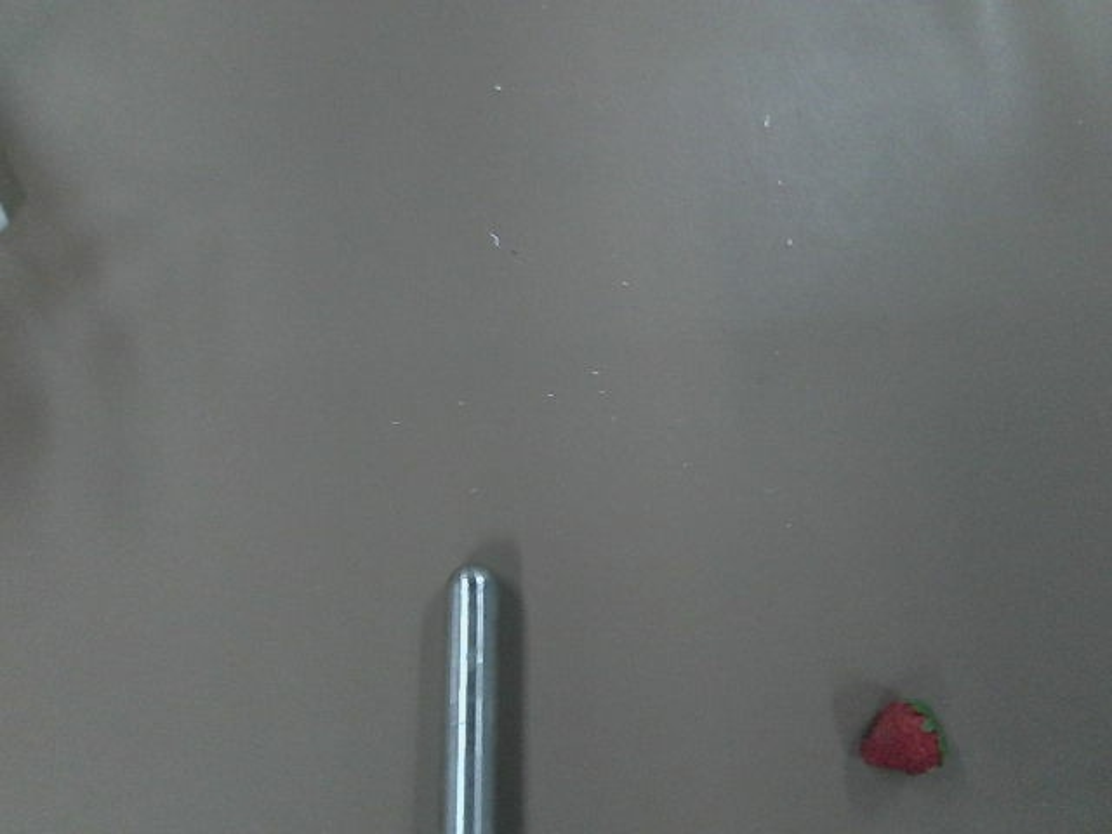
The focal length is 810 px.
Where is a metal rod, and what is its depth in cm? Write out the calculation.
Position in the image: (473, 589)
Edges: (447, 699), (496, 700)
Span in the image = sqrt((496 - 447)^2 + (700 - 699)^2) = 49 px
Physical span: about 2.1 cm
Distance = focal length * physical span / span in the image = 810 * 2.1 / 49 = 34.7 cm
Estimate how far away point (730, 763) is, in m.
0.364
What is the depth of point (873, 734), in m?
0.368
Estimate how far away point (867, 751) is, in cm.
36.6
